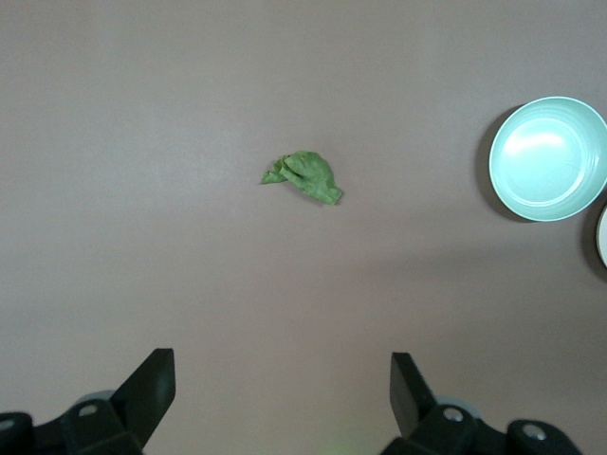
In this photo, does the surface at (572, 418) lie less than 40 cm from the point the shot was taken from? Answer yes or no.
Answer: No
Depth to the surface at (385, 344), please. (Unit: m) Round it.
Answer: 0.66 m
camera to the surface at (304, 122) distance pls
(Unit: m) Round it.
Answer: 0.61 m
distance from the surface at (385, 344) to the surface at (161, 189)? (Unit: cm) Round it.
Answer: 48 cm
